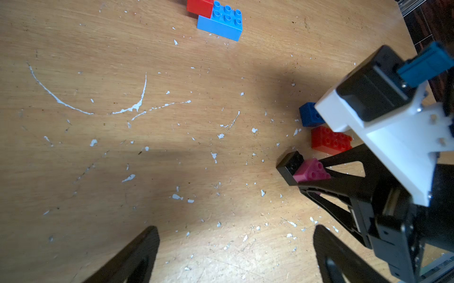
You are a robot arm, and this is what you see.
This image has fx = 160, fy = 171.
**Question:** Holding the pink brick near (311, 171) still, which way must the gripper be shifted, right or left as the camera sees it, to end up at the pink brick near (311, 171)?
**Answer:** right

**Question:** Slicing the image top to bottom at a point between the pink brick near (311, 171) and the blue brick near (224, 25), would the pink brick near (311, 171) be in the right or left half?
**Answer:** right

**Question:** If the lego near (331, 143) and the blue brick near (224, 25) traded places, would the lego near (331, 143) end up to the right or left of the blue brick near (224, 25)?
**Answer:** left

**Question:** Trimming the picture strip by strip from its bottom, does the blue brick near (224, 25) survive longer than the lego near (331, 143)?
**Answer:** yes

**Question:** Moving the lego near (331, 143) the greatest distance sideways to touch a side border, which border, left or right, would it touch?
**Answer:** left

